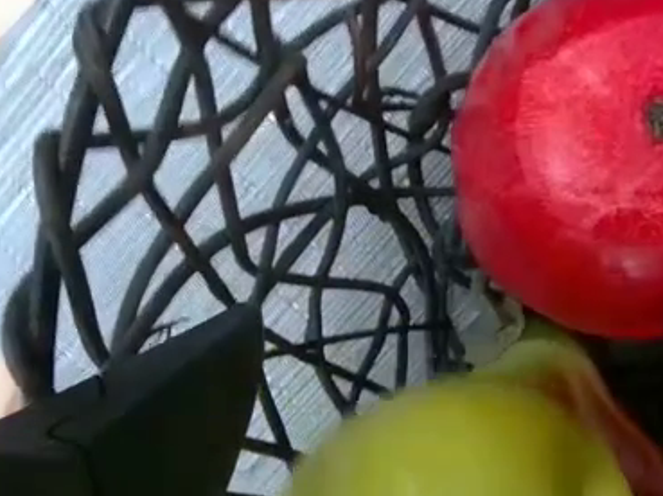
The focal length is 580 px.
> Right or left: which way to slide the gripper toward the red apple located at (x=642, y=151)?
Right.
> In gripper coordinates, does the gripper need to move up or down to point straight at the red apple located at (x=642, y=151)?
Up.
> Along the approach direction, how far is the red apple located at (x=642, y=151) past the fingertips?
~5 mm.
